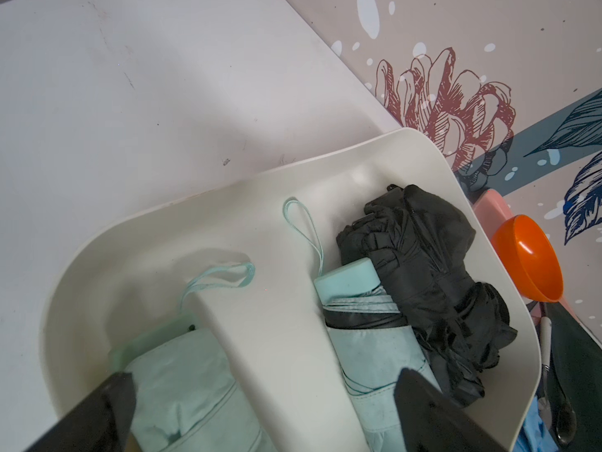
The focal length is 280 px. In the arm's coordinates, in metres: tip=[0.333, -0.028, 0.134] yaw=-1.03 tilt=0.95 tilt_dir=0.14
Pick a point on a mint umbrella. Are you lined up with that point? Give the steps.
Mint umbrella: at (182, 395)
Spot straight below the gripper: (203, 367)
Error right in the image ≈ -0.011 m
Error up in the image ≈ -0.012 m
Image right, in the arm's axes = (cos(yaw), sin(yaw)) = (cos(-1.03), sin(-1.03)) = (0.515, -0.857)
Image up, in the arm's axes = (-sin(yaw), cos(yaw)) = (0.857, 0.515)
Move = error right * image right + error up * image up = -0.011 * (0.515, -0.857) + (-0.012) * (0.857, 0.515) = (-0.016, 0.003) m
New position = tip + move = (0.333, -0.028) + (-0.016, 0.003) = (0.317, -0.025) m
Distance to move = sqrt((-0.016)^2 + 0.003^2) = 0.016 m
Lined up (within 0.02 m)? 0.016 < 0.02, so yes
